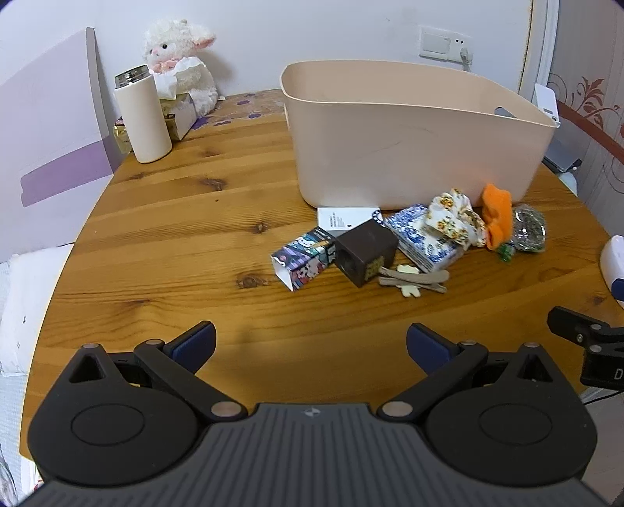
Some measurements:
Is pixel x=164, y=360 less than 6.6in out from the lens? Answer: Yes
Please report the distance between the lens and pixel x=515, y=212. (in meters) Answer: 0.246m
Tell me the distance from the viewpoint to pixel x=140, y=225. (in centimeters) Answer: 28.9cm
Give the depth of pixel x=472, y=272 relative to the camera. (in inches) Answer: 9.1in
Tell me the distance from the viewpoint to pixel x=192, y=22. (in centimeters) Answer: 44.5cm
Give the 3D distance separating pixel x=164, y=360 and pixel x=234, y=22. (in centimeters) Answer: 67.6cm
